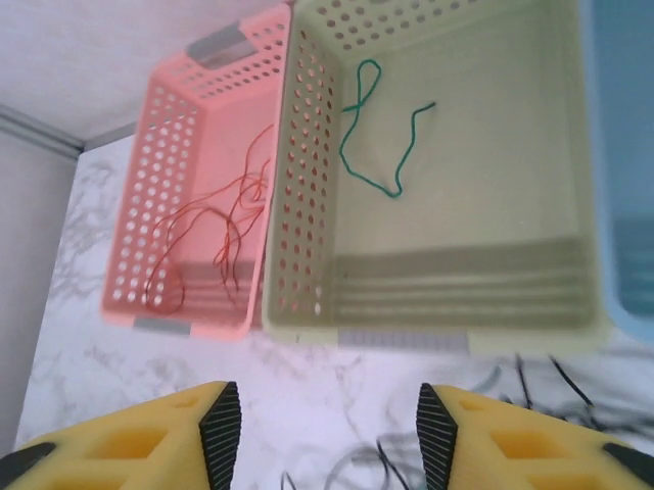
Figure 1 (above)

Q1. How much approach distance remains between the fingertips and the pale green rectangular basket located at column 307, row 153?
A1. roughly 280 millimeters

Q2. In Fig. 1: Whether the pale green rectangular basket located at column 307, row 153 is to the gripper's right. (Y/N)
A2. N

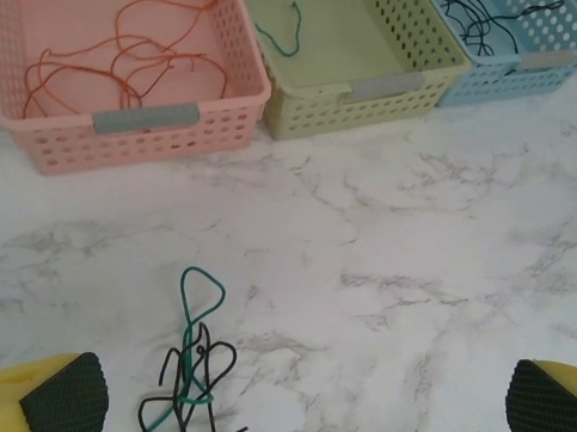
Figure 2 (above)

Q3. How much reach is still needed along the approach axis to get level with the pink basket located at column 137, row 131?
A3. roughly 307 millimeters

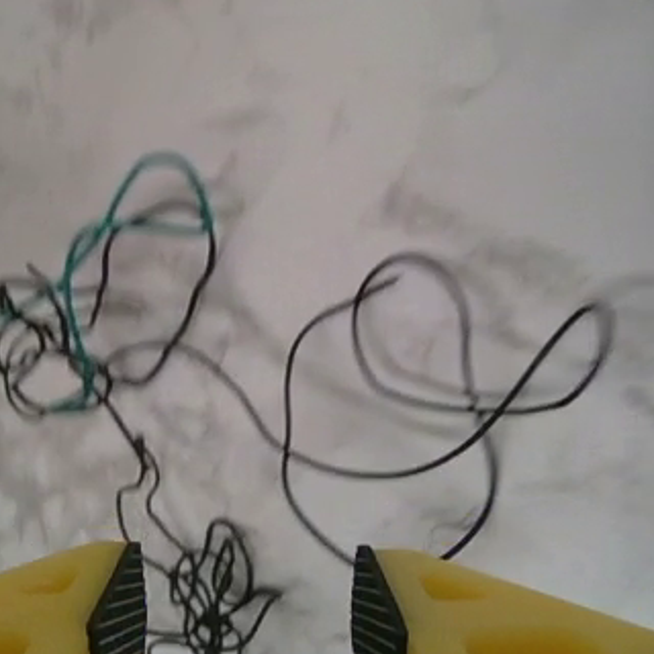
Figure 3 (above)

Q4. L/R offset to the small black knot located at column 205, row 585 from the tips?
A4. 17 millimeters to the left

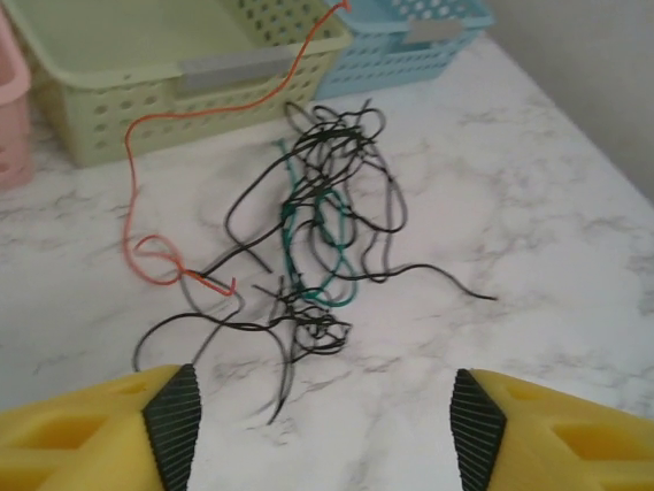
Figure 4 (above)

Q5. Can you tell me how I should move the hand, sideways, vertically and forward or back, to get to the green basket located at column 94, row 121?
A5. 135 millimeters to the left, 14 millimeters up, 187 millimeters forward

